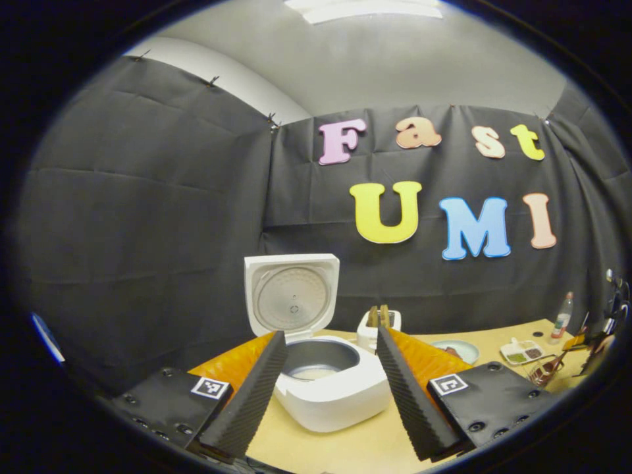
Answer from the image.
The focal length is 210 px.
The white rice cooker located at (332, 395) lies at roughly 25 cm from the camera.
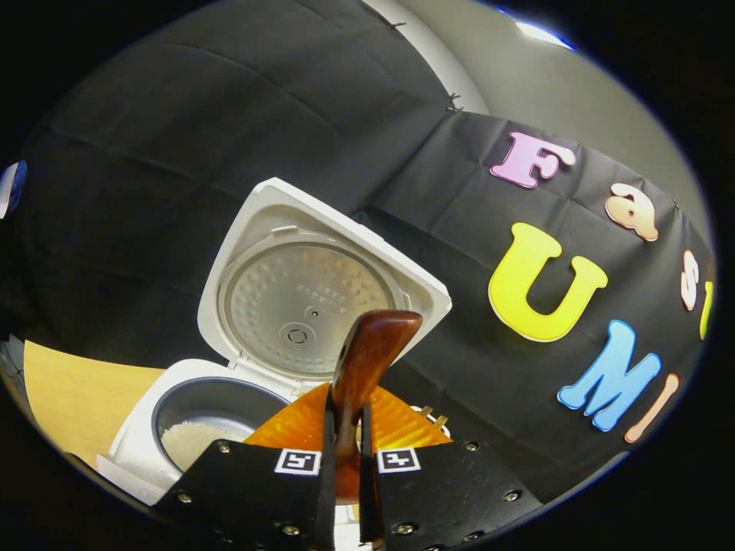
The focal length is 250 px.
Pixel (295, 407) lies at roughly 10 cm from the camera.
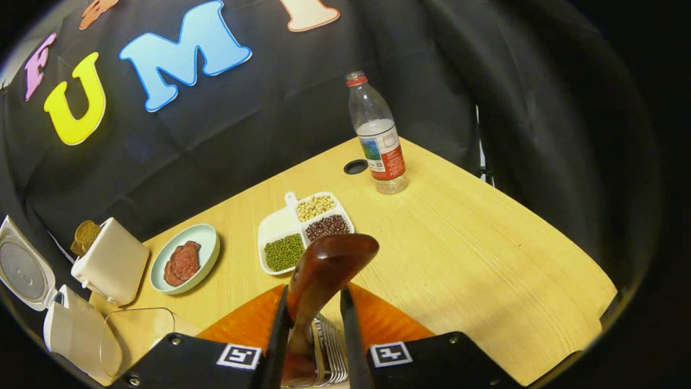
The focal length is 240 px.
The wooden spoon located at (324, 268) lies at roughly 8 cm from the camera.
